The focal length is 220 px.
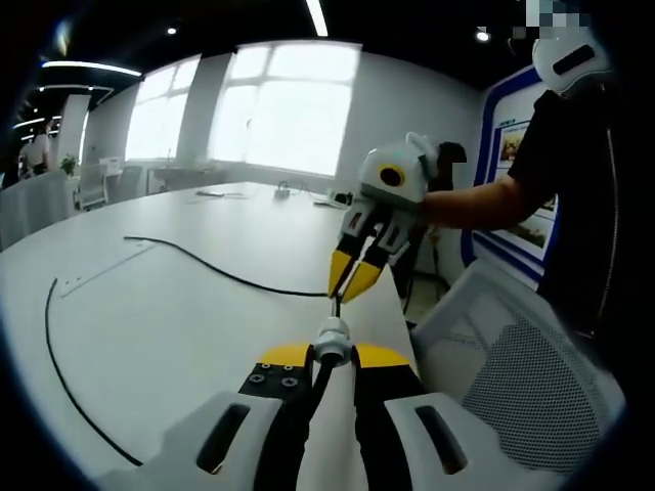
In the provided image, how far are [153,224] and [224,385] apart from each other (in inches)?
23.92

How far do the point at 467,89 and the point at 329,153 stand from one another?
1987 mm

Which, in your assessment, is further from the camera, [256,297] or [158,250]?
[158,250]

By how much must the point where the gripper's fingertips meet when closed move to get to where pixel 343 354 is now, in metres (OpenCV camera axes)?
(0.003, 0.000, -0.007)

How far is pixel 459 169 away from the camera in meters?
2.07

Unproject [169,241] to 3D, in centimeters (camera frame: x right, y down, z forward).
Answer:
(-41.2, -1.5, 44.0)

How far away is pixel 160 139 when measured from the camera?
236.5 centimetres

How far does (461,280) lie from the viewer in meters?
0.28

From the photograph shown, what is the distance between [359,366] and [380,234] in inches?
6.80

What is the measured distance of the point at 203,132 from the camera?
2288 mm

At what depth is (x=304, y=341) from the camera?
0.891 ft

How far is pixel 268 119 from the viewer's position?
2.23 m

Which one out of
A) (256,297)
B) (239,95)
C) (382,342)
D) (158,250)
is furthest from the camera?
(239,95)

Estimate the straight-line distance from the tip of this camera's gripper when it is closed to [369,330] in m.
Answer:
0.22

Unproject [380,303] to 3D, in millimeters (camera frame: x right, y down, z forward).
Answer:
(94, 107, 400)

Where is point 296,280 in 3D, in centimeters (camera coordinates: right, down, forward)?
(-6.9, 6.5, 42.0)

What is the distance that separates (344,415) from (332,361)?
0.422 ft

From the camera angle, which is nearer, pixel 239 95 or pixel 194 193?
pixel 194 193

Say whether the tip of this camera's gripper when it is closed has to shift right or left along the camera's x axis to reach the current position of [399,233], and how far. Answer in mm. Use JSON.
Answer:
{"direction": "right", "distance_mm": 72}

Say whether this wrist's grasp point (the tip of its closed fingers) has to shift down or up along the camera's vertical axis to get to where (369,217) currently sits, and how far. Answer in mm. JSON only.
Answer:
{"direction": "up", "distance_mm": 94}

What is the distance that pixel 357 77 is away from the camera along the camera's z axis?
6.277 feet

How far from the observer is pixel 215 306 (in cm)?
28.9

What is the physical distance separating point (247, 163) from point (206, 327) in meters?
2.62

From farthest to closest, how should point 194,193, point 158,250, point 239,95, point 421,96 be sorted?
point 239,95, point 421,96, point 194,193, point 158,250

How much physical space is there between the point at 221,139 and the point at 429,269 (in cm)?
324.2

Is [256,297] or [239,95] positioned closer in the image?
[256,297]

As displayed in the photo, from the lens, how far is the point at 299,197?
147.9 cm
